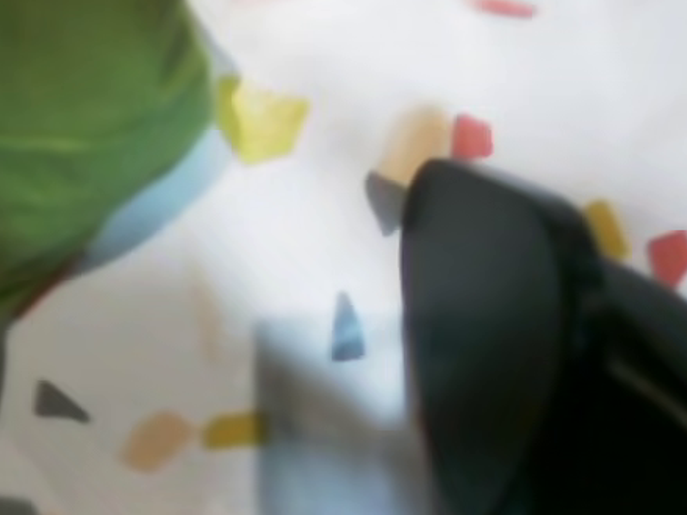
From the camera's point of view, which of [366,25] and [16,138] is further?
[366,25]

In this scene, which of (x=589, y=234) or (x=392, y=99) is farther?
(x=392, y=99)

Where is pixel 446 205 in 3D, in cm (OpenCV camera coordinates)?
(1.0, -0.5, 9.3)

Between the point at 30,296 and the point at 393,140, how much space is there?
2.19 inches

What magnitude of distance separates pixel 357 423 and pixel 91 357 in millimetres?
39

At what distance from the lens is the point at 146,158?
0.332 ft

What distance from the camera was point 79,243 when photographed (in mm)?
114

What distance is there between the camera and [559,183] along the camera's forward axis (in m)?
0.121

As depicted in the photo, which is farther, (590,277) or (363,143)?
(363,143)

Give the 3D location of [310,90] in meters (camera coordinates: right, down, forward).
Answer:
(-0.005, -0.022, 0.119)

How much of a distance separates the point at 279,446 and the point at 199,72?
54 mm

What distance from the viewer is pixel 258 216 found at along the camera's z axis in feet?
0.394

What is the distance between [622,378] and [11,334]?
8.3 centimetres

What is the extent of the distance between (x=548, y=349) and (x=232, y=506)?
0.206ft

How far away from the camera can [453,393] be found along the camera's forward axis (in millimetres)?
93

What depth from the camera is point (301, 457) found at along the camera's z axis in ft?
0.406

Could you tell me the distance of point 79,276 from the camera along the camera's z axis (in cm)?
12.0

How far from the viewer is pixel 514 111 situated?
120 mm

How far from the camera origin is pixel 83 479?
123 mm

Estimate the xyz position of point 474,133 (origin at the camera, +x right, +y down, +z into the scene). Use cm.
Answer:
(1.6, -1.6, 12.0)
